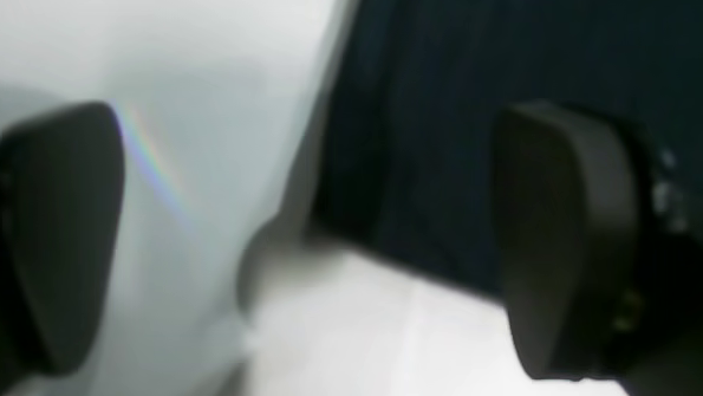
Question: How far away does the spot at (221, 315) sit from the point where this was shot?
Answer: 5.2 in

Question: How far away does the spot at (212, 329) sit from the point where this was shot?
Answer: 5.2 in

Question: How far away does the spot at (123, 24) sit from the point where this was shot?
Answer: 4.9 in

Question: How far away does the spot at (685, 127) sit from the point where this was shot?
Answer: 7.4 in

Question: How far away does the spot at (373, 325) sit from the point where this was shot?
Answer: 5.7 in

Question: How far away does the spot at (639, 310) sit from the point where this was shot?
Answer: 3.1 in

